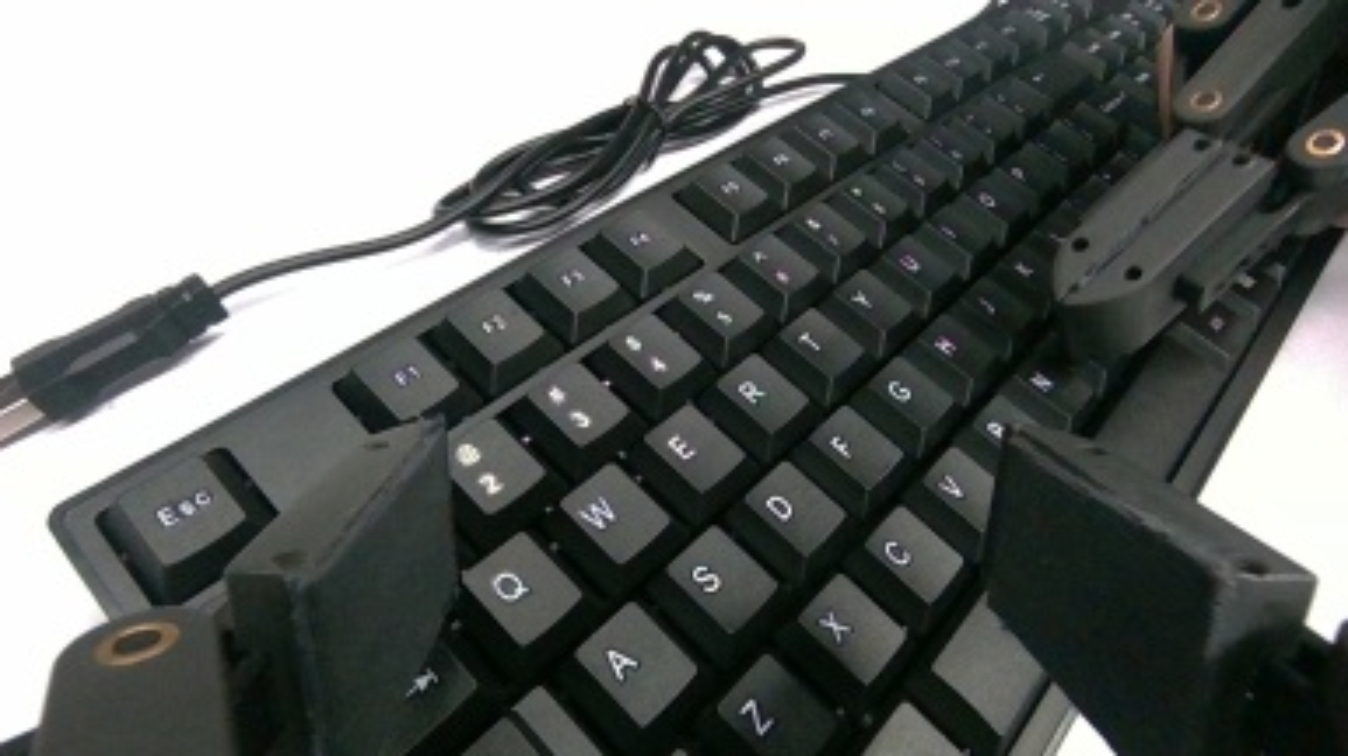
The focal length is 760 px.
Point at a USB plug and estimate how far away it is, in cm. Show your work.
Pixel: (75, 369)
Edges: (70, 337), (100, 396)
Apparent size = √((100 − 70)² + (396 − 337)²) = 66 px
Actual size ≈ 1.2 cm
Distance = focal length × actual size / apparent size = 760 × 1.2 / 66 = 13.8 cm
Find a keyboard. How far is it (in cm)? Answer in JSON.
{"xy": [730, 383], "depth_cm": 14.0}
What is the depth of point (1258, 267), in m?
0.196
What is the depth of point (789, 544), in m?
0.124
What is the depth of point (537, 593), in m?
0.111
